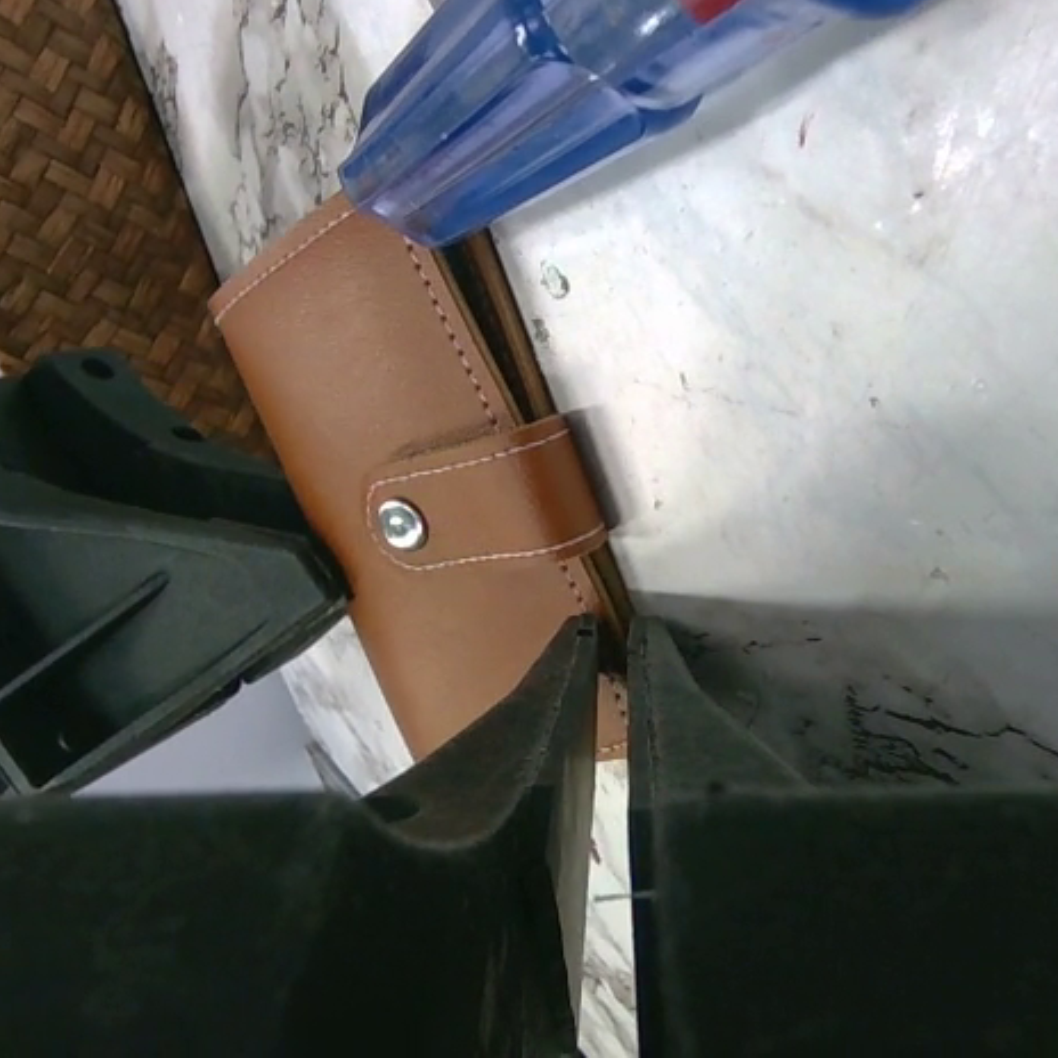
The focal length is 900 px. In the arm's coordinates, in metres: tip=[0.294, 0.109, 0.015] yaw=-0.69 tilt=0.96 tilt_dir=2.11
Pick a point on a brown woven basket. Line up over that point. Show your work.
Brown woven basket: at (53, 201)
Going straight down, the gripper lands at: (622, 634)
Error right in the image ≈ -0.272 m
Error up in the image ≈ 0.025 m
Image right, in the arm's axes = (cos(yaw), sin(yaw)) = (cos(-0.69), sin(-0.69)) = (0.771, -0.637)
Image up, in the arm's axes = (-sin(yaw), cos(yaw)) = (0.637, 0.771)
Move = error right × image right + error up × image up = -0.272 × (0.771, -0.637) + 0.025 × (0.637, 0.771) = (-0.194, 0.193) m
New position = tip + move = (0.294, 0.109) + (-0.194, 0.193) = (0.100, 0.302) m
Distance to move = √((-0.194)² + 0.193²) = 0.274 m
Lined up before the move (within 0.02 m)? 0.274 ≥ 0.02, so no
